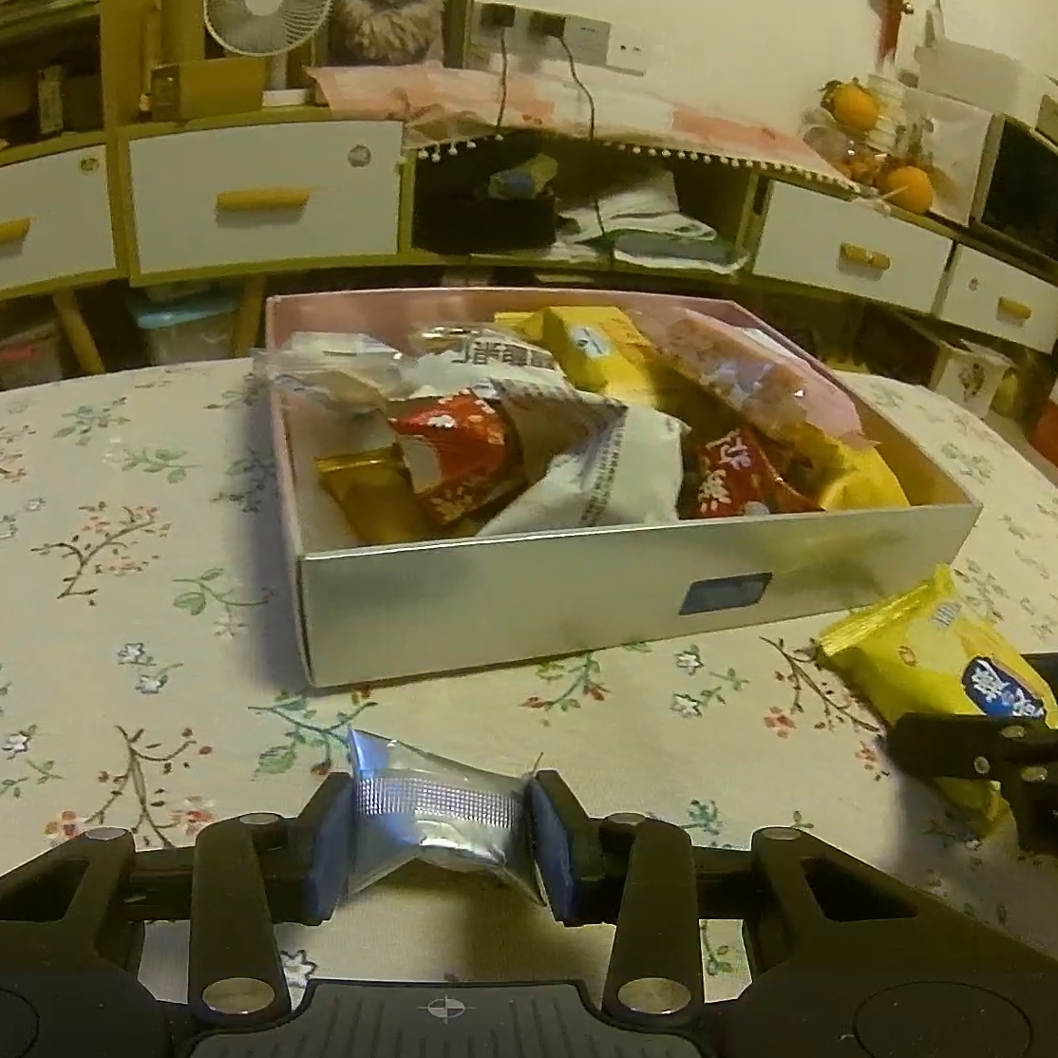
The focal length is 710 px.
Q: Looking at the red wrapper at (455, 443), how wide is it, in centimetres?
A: 3.3
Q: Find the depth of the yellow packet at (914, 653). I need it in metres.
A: 0.193
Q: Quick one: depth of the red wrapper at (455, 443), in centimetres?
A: 20.7
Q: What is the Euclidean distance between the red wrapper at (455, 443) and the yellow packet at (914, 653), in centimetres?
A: 16.1
